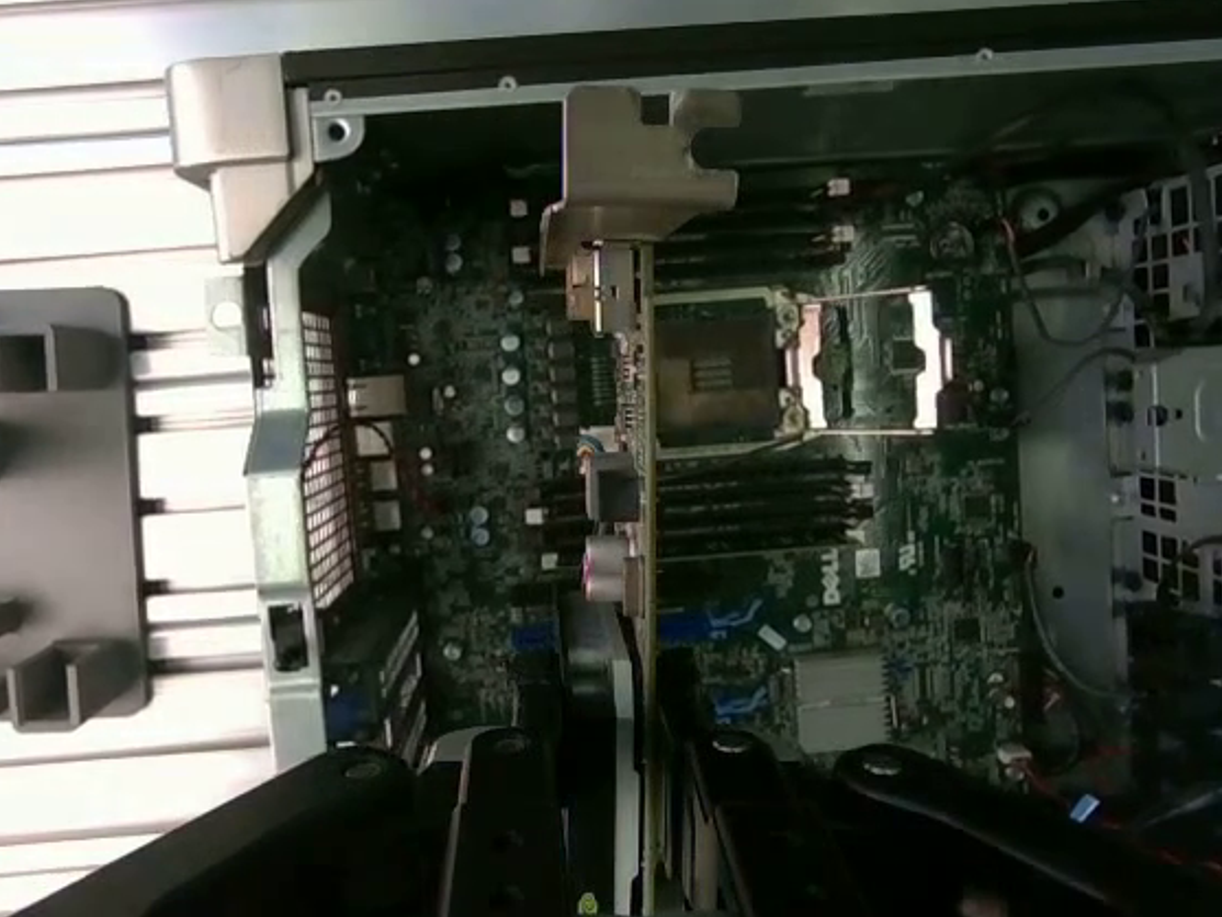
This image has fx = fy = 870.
**Question:** I need the motherboard at (836,523) at the silver bracket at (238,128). Do I move it left or right in the picture?
**Answer:** left

**Question:** is the motherboard at (836,523) down or up from the silver bracket in the photo? one word answer
**Answer:** down

**Question:** With respect to the camera, is the silver bracket moved farther or closer when it's brought to the motherboard at (836,523)?
**Answer:** farther

**Question:** Is the silver bracket too wide to grasp if the fingers open to 1.8 cm?
**Answer:** yes

